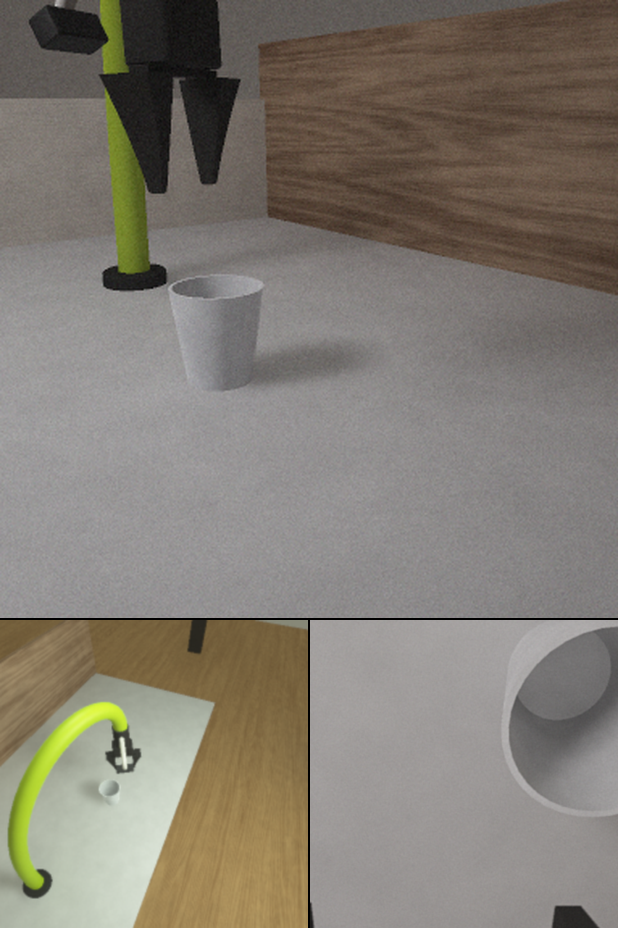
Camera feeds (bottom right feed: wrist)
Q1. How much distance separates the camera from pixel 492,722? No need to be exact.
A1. 12 in

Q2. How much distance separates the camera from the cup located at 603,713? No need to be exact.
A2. 11 in

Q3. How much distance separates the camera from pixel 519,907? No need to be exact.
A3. 14 in

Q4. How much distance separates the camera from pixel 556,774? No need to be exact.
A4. 10 in

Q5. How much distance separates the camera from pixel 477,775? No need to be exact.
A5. 13 in

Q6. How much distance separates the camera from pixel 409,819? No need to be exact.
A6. 13 in

